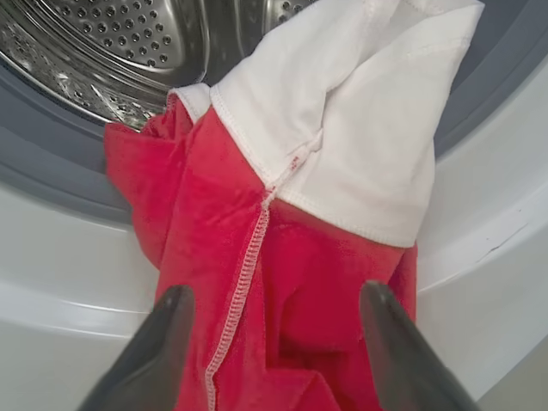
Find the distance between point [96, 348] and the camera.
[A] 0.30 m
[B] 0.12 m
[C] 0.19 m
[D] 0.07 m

[A] 0.30 m

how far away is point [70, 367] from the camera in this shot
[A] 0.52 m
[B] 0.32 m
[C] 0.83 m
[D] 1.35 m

[B] 0.32 m

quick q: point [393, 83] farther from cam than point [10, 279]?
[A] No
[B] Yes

[A] No

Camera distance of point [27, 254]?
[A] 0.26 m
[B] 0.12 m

[A] 0.26 m

